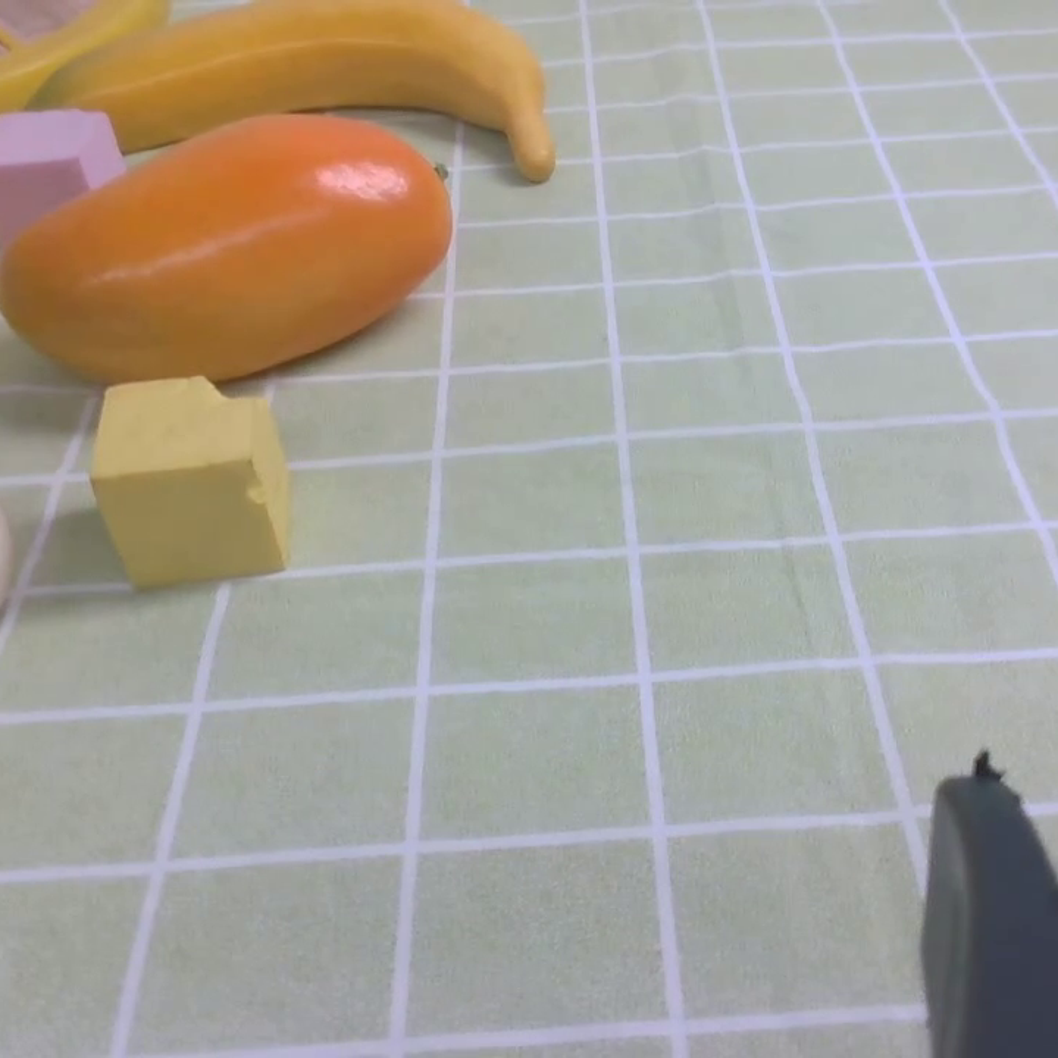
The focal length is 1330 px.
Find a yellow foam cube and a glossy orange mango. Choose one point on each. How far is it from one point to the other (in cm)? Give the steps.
Yellow foam cube: at (191, 482), depth: about 29.6 cm
Glossy orange mango: at (256, 244), depth: about 35.0 cm
Offset across the image: about 6.5 cm
Depth offset = 35.0 - 29.6 = 5.4 cm
Straight-line distance = sqrt(offset across the image^2 + depth offset^2) = sqrt(6.5^2 + 5.4^2) = 8.5 cm
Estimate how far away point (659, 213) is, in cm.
43.0
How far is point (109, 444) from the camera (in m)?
0.301
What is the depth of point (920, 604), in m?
0.302
